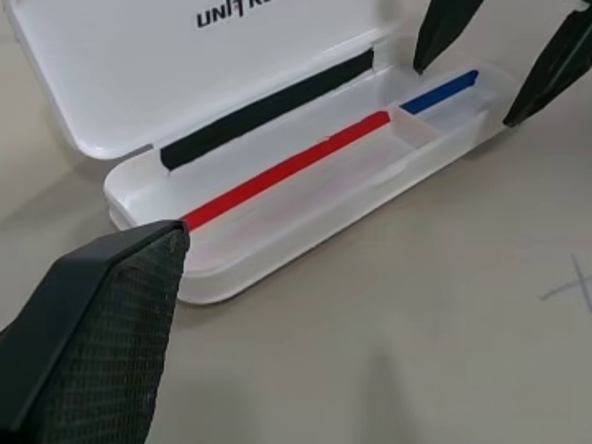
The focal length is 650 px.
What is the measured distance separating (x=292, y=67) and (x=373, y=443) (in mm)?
191

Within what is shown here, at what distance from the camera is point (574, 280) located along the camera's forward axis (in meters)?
0.238

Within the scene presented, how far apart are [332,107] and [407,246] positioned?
0.096m

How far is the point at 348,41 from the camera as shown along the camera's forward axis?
33.8cm

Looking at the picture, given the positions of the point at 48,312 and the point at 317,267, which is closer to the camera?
the point at 48,312

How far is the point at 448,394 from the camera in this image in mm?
212

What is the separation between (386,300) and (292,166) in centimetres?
8.4

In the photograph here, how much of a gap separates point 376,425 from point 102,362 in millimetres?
150

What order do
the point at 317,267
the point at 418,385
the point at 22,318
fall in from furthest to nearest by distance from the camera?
the point at 317,267 > the point at 418,385 > the point at 22,318

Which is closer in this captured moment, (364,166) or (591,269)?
(591,269)

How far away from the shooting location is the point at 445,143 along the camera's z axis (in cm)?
27.7

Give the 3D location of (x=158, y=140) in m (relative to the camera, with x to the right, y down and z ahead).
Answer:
(-0.059, -0.036, 0.286)

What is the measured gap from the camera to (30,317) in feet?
0.233

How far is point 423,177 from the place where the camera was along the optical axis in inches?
11.08

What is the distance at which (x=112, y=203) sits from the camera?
0.276 metres

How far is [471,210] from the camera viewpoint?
270 millimetres

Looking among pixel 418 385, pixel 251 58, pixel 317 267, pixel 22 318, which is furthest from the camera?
pixel 251 58

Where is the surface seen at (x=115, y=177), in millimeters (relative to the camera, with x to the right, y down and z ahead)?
(-73, -18, 273)

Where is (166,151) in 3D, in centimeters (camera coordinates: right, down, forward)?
(-5.5, -3.1, 28.6)

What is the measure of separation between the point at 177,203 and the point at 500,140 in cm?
15.2

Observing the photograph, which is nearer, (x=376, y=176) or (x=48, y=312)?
(x=48, y=312)

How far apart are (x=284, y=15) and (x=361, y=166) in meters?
0.085

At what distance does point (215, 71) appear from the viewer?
0.978 feet
